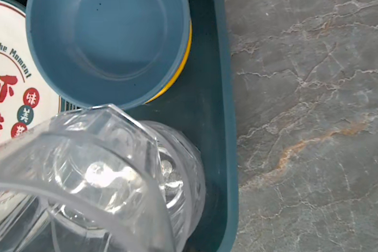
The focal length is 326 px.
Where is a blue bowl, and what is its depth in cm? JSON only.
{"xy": [108, 19], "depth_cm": 26.2}
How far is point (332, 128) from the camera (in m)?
0.285
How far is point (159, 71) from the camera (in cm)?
23.0
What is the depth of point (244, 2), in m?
0.311
